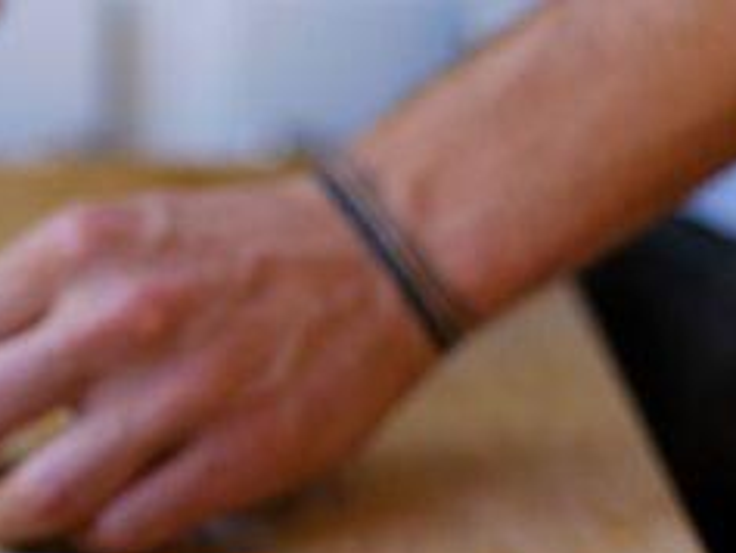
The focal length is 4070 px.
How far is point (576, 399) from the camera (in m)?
1.164
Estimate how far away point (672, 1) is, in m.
1.032
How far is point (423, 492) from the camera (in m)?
1.091
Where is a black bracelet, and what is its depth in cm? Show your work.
Pixel: (392, 250)
Edge pixels: (315, 150), (458, 340)
Size in the image = √((458 - 315)² + (340 - 150)²) = 238 px
Real size ≈ 6.2 cm
Distance from the camera = focal length · real size / size in the image = 4070 · 6.2 / 238 = 106.0 cm
